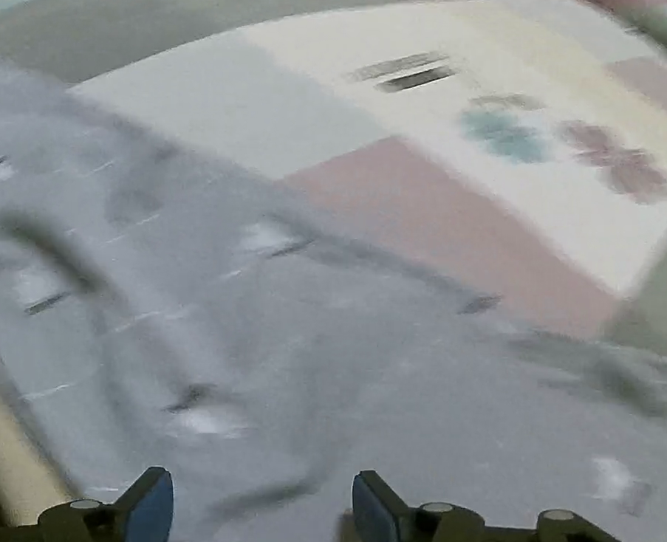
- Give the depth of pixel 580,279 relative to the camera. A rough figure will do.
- 28 cm.
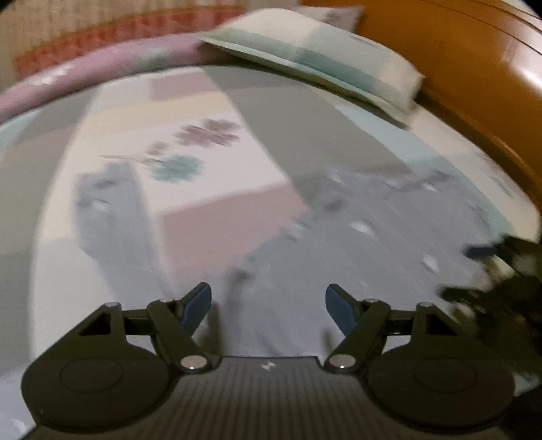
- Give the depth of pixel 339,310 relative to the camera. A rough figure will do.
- 11 cm.
